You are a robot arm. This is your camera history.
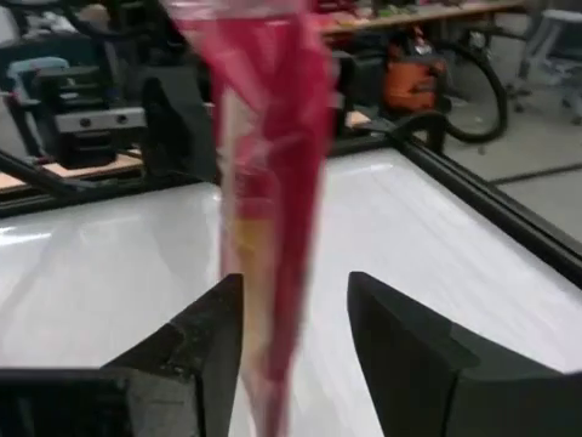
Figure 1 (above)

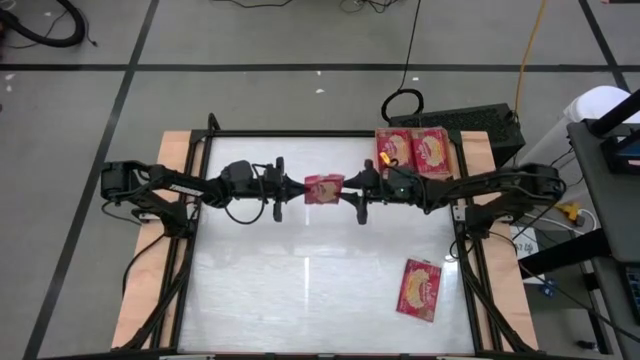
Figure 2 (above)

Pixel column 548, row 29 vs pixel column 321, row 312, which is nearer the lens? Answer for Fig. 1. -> pixel column 321, row 312
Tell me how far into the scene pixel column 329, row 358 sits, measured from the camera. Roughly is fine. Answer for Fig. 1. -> approx. 1 foot
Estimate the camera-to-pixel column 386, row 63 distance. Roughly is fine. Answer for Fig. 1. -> approx. 9 feet
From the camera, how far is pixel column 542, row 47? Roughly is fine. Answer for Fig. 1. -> approx. 9 feet
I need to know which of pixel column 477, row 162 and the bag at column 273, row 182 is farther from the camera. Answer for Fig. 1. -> pixel column 477, row 162
